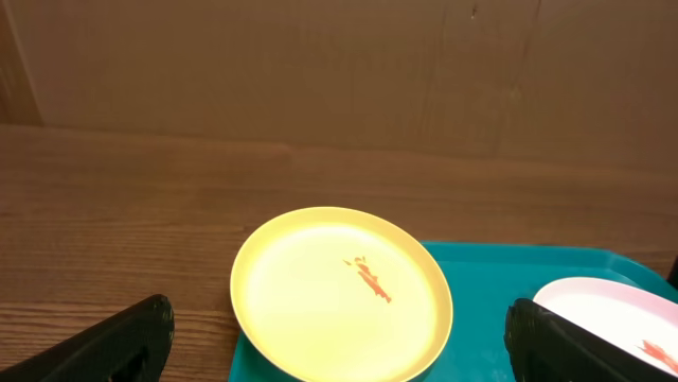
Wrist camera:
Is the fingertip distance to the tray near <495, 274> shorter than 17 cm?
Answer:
no
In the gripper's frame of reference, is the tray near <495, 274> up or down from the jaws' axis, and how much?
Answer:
down: 16.3 cm
